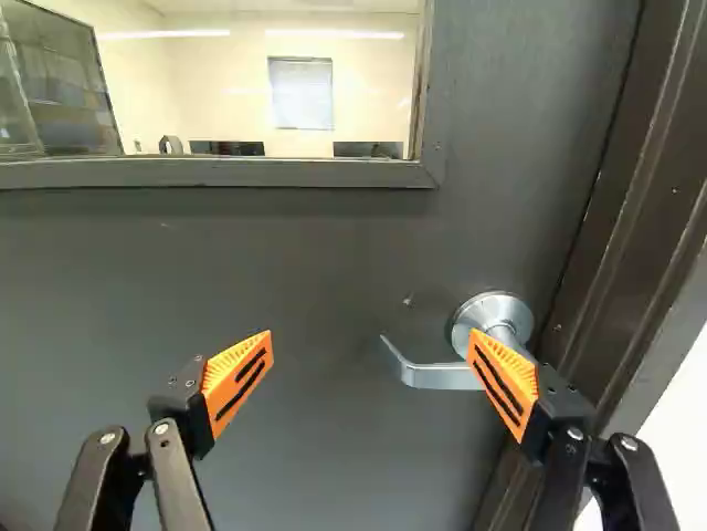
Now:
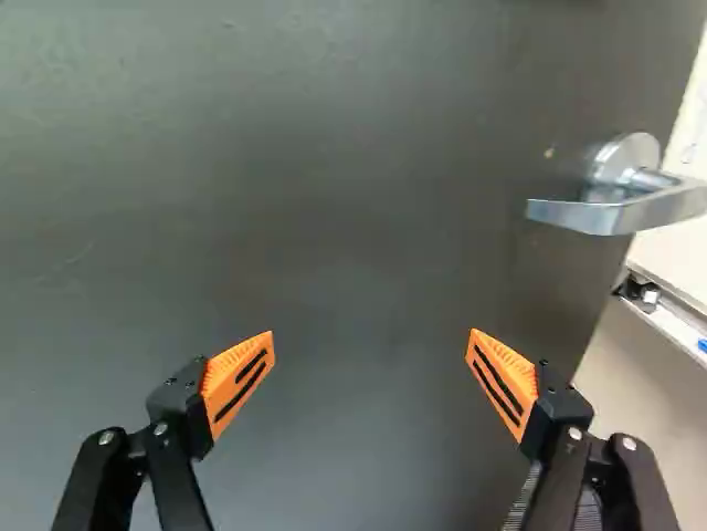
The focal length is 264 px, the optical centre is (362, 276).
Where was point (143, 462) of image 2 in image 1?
on the gripper
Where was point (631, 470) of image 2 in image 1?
on the gripper
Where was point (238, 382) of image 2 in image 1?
on the gripper
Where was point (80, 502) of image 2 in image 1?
on the gripper
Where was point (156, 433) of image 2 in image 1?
on the gripper
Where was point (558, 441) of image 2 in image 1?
on the gripper
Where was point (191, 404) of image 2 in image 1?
on the gripper
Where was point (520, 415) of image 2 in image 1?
on the gripper
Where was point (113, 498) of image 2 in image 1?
on the gripper
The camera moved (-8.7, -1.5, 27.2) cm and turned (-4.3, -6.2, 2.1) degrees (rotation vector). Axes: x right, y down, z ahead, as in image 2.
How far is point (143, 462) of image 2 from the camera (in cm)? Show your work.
In image 1: it moves with the camera, so can't triangulate
Depth ≈ 10.0 cm
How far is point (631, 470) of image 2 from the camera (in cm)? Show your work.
In image 1: it moves with the camera, so can't triangulate
Depth ≈ 8.8 cm
